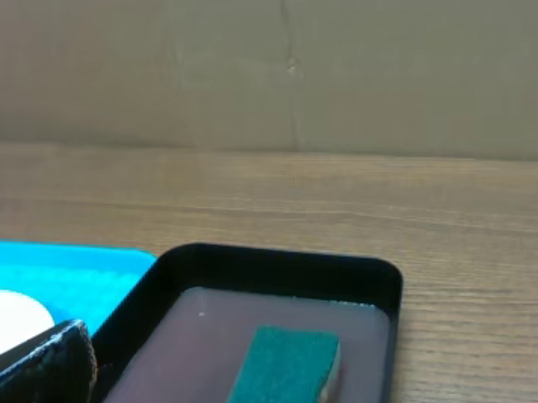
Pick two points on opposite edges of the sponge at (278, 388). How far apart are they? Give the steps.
Real size ≈ 5.2 cm
Endpoints: (238, 377), (325, 401)
Size in pixels = √((325 - 238)² + (401 - 377)²) = 90 px
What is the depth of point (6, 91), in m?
0.74
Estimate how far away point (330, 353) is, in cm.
29.3
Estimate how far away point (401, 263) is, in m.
0.42
